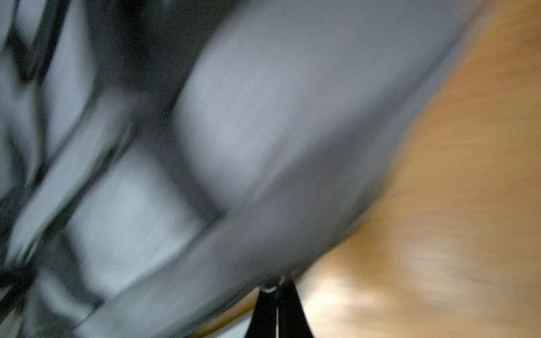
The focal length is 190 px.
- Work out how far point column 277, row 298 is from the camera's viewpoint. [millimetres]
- about 72 mm
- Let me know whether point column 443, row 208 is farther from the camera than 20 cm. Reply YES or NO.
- NO
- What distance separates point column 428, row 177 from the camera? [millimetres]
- about 95 mm
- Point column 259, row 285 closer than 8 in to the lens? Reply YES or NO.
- YES
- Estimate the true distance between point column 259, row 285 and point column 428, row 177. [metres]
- about 0.111 m
